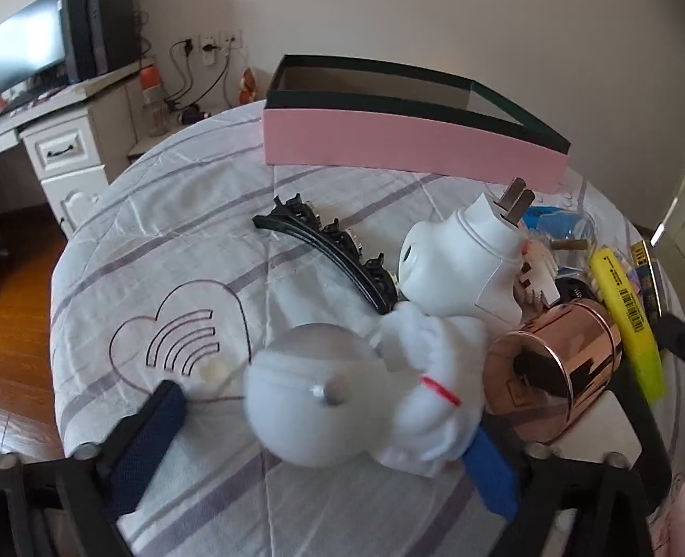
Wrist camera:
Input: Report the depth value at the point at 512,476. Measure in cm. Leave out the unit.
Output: 6.1
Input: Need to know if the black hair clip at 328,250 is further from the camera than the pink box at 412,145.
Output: No.
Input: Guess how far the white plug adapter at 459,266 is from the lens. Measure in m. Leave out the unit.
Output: 0.119
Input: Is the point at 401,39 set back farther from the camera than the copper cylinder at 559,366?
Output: Yes.
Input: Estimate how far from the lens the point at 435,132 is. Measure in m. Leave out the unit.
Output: 0.227
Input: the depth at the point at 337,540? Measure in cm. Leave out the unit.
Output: 7.6
